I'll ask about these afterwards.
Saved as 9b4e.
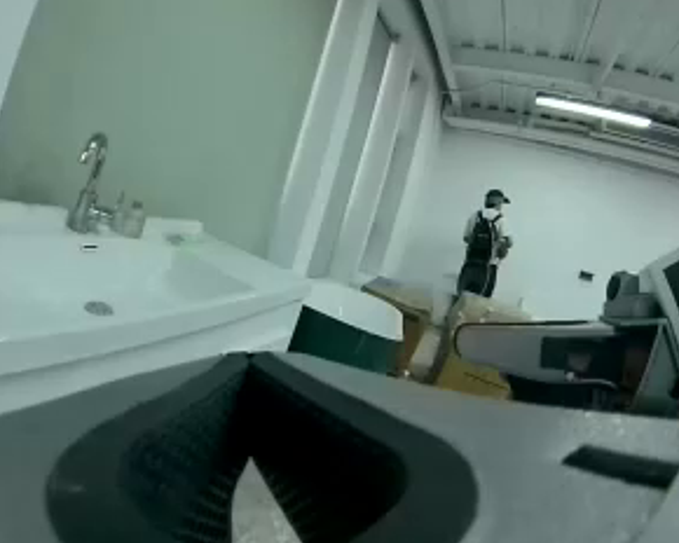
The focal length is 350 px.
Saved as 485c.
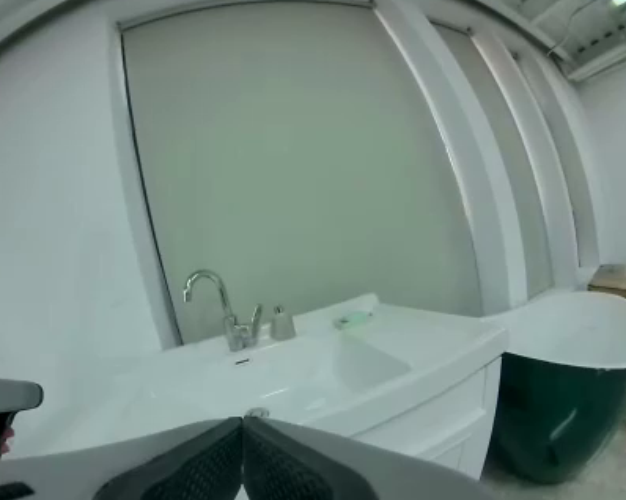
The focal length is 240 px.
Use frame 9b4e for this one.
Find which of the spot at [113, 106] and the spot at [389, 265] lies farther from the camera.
My answer is the spot at [389, 265].
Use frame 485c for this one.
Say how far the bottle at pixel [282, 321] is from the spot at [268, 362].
My estimate is 0.13 meters.
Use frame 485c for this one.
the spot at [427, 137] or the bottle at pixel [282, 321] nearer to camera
The bottle at pixel [282, 321] is closer to the camera.
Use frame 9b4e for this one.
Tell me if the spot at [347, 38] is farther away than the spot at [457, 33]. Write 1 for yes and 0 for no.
0
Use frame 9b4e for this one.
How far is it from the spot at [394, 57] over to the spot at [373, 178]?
About 1.12 meters.
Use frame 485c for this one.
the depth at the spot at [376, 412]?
It's about 0.30 meters away.
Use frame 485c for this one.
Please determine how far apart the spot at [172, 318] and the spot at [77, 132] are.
0.84 meters
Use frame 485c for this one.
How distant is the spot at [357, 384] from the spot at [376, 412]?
About 0.28 meters, straight-line.
